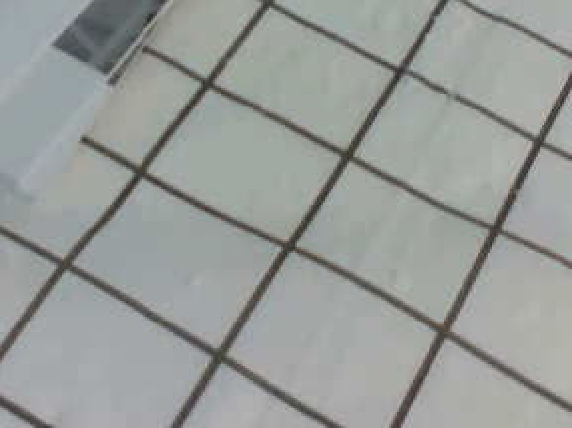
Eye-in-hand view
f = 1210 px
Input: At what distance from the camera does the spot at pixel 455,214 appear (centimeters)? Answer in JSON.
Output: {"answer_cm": 34.5}
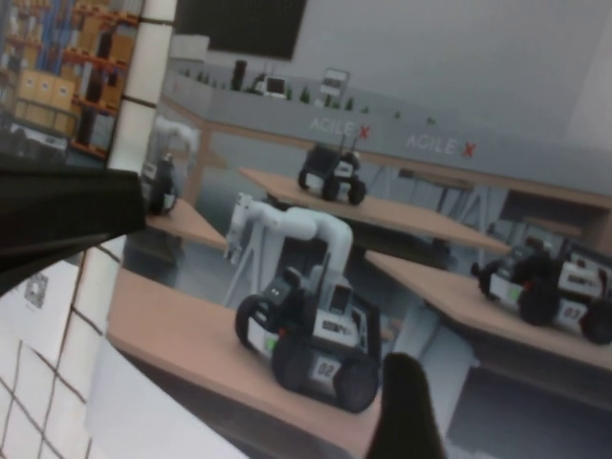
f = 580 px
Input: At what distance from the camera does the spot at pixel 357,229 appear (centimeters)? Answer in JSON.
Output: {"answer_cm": 18.9}
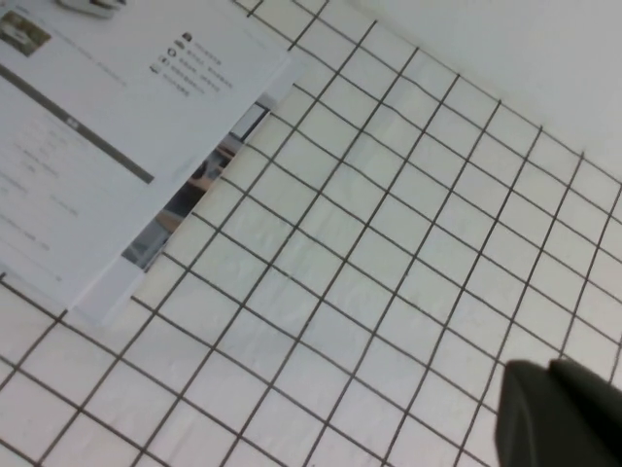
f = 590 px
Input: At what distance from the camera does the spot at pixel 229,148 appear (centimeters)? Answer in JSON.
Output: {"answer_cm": 45.5}
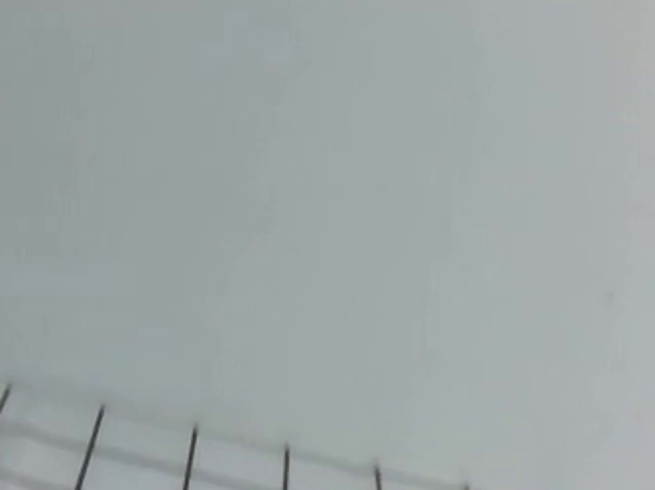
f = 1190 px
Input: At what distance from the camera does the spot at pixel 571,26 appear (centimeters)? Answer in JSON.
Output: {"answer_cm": 49.9}
